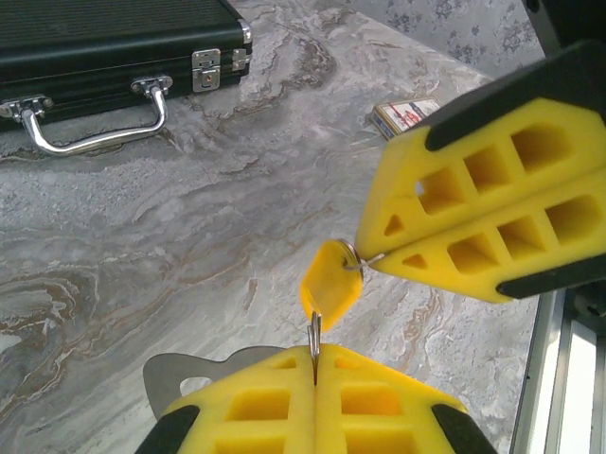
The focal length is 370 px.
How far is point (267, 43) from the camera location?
0.448m

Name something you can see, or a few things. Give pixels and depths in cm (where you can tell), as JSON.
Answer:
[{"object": "keyring", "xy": [314, 339]}, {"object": "yellow-headed key", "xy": [331, 285], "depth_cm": 11.8}, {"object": "metal handle", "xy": [90, 124], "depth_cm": 31.6}, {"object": "black case", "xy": [115, 39], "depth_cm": 28.7}]

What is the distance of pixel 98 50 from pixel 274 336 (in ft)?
0.823

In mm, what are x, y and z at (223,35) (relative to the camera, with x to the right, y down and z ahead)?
(-75, -172, 329)

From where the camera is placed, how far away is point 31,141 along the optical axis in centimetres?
27.5

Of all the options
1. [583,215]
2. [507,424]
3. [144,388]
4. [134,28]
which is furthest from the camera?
[134,28]

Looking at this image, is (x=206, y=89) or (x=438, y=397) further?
(x=206, y=89)

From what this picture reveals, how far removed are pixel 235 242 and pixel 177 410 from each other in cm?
22.0

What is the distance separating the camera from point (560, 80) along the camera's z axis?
76 mm

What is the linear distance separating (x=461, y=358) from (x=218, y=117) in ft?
0.962

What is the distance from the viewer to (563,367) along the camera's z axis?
0.279m

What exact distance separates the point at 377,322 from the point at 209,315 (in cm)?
11.7

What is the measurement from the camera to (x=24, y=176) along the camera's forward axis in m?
0.273

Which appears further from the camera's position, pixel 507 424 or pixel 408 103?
pixel 408 103

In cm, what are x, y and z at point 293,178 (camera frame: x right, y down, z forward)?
(-1.3, -4.4, 32.9)

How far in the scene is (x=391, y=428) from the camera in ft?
0.191

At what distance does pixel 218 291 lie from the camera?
25.5 centimetres

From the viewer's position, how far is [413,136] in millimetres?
89
